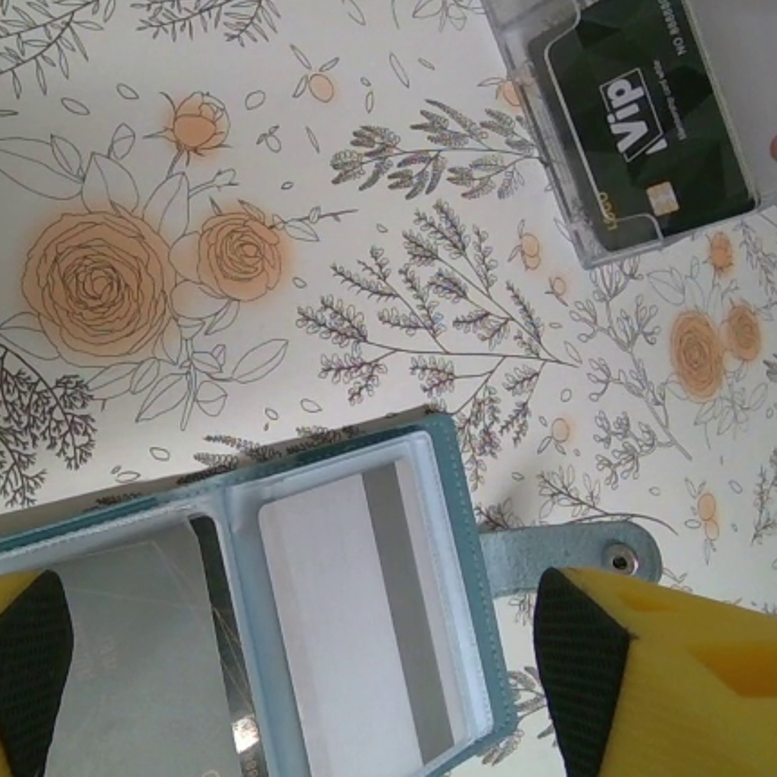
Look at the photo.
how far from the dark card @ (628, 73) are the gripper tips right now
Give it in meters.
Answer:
0.235 m.
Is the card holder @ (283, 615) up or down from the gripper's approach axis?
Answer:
Down.
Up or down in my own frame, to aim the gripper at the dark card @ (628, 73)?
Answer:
Up.
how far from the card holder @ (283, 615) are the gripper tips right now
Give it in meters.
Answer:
0.098 m.
